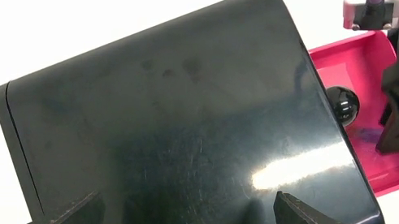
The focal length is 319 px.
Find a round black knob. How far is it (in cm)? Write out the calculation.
Position in the image: (344, 104)
Endpoints: (337, 86), (353, 120)
Size in pixels = sqrt((353 - 337)**2 + (120 - 86)**2) = 38 px
Actual size ~ 2.6 cm
Depth = focal length * actual size / size in pixels = 319 * 2.6 / 38 = 21.8 cm
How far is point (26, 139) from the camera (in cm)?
18.8
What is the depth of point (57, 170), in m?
0.185
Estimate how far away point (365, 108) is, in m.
0.373
